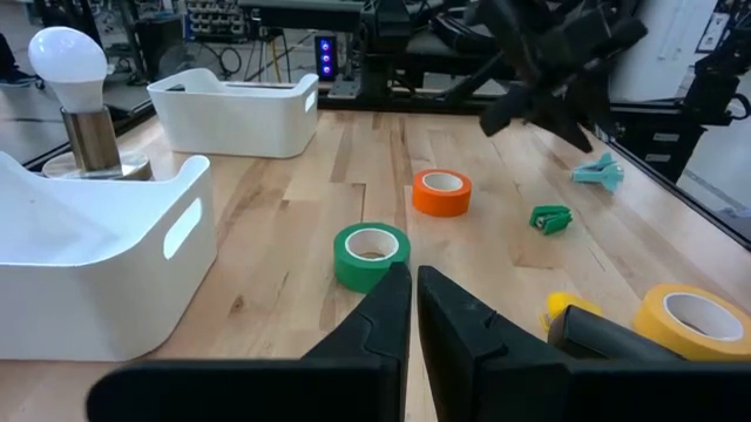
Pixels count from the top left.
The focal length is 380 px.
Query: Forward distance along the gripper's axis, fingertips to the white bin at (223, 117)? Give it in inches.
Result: 15.0 inches
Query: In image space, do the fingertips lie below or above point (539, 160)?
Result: below
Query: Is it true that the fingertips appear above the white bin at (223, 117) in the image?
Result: no
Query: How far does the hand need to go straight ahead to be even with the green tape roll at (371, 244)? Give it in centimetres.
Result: 19.6 centimetres
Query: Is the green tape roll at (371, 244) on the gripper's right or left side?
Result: left
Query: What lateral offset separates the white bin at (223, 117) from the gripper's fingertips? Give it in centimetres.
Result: left 20.2 centimetres
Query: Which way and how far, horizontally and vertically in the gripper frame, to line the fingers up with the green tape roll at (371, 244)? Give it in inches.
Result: left 0.7 inches, down 3.0 inches
